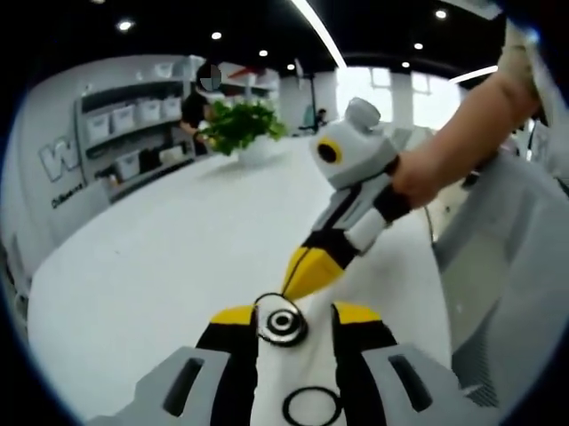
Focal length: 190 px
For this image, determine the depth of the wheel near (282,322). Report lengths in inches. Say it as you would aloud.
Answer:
six inches
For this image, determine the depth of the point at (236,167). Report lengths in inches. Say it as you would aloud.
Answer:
thirty-one inches
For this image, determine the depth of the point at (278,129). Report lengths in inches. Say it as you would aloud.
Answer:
twenty-eight inches
